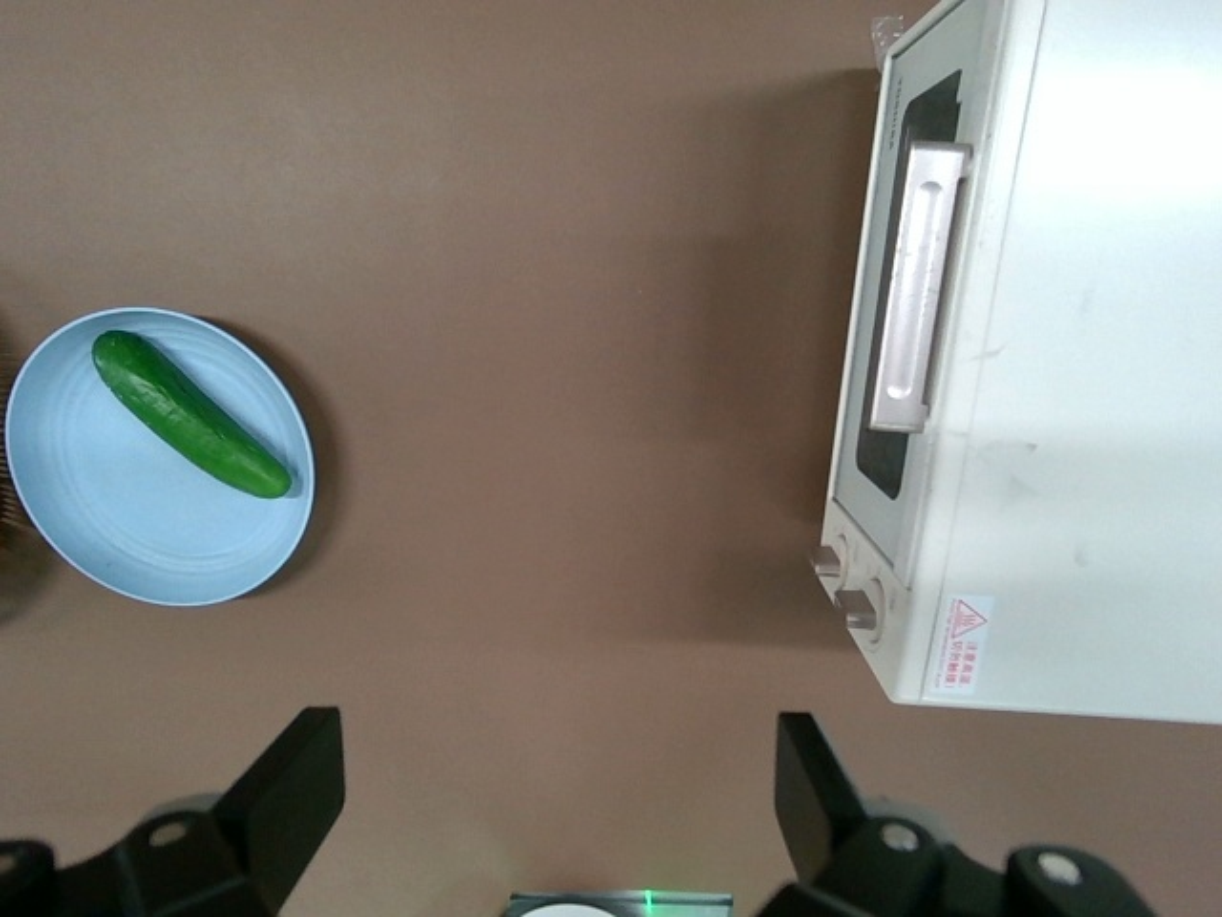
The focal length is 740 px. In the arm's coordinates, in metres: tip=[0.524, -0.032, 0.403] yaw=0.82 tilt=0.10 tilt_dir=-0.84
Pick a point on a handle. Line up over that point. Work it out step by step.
Handle: at (917, 287)
Where the gripper would land: (613, 407)
Error right in the image ≈ 0.147 m
Error up in the image ≈ 0.084 m
Image right, in the arm's axes = (cos(yaw), sin(yaw)) = (cos(0.82), sin(0.82)) = (0.682, 0.731)
Image up, in the arm's axes = (-sin(yaw), cos(yaw)) = (-0.731, 0.682)
Move = error right × image right + error up × image up = 0.147 × (0.682, 0.731) + 0.084 × (-0.731, 0.682) = (0.039, 0.165) m
Target = tip + move = (0.524, -0.032) + (0.039, 0.165) = (0.563, 0.133) m
Distance to move = √(0.039² + 0.165²) = 0.170 m
Already lined up (within 0.02 m)? 0.170 ≥ 0.02, so no
